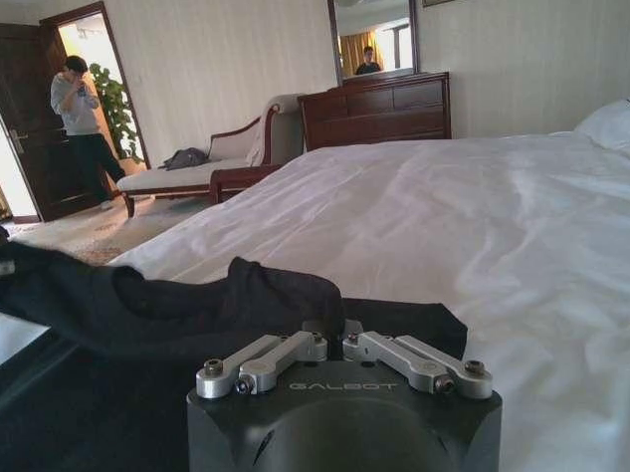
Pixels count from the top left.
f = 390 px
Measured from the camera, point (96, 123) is 4.40 metres away.
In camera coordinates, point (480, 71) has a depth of 3.09 metres.
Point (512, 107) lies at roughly 3.11 metres from the camera.
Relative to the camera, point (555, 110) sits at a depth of 3.02 metres.
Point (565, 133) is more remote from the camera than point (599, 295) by 0.93 metres.
